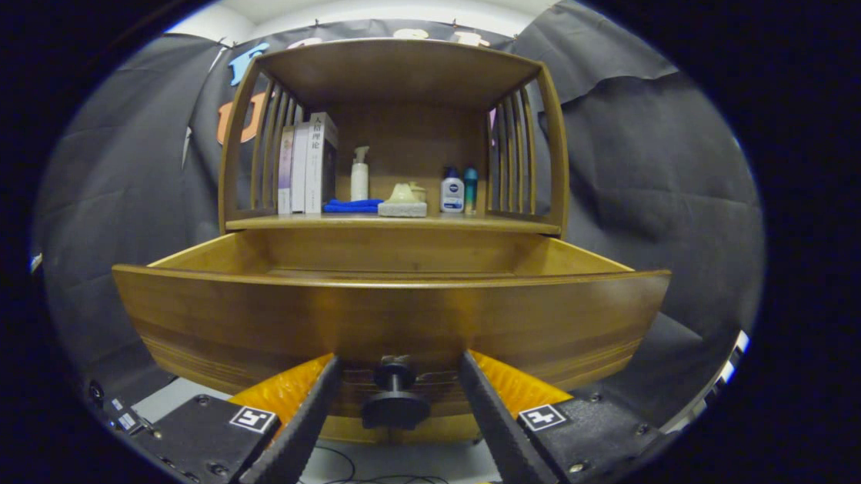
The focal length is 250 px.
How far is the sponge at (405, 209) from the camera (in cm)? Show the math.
True size ~ 7.1 cm
Edge pixels: (378, 209), (426, 210)
Apparent size = sqrt((426 - 378)**2 + (210 - 209)**2) = 48 px
Distance from the camera = focal length * true size / apparent size = 250 * 7.1 / 48 = 37.0 cm
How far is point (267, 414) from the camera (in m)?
0.063
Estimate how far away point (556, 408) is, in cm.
6.1
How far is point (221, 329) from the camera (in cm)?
13.4
